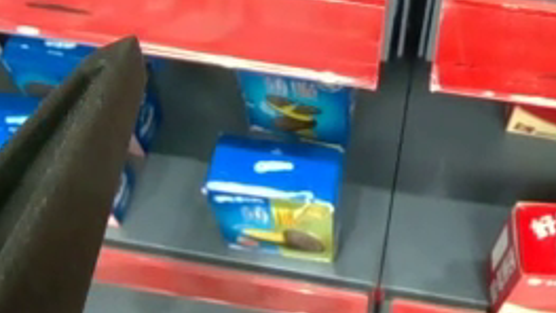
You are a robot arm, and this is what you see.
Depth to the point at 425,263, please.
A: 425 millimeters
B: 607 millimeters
B
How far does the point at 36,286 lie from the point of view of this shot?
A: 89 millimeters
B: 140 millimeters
A
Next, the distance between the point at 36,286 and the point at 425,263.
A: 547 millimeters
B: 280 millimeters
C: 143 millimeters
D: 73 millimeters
A
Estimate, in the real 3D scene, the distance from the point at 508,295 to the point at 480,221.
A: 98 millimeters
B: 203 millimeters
A
